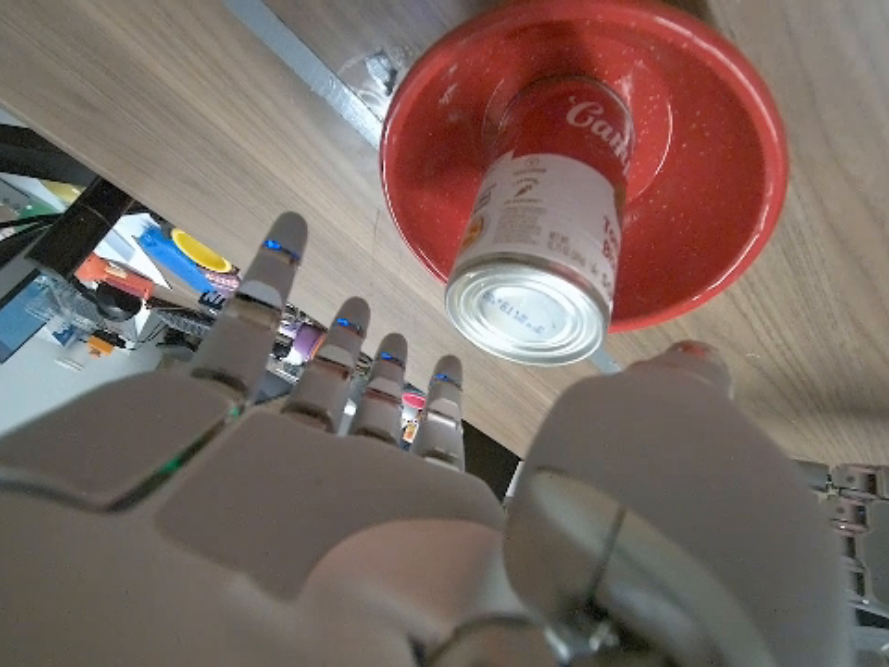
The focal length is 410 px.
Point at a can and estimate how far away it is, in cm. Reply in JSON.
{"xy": [550, 234], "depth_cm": 13.6}
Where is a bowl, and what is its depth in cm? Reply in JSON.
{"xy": [719, 167], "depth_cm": 16.6}
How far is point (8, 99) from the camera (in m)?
0.310
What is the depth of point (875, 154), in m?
0.170
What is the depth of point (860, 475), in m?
0.282
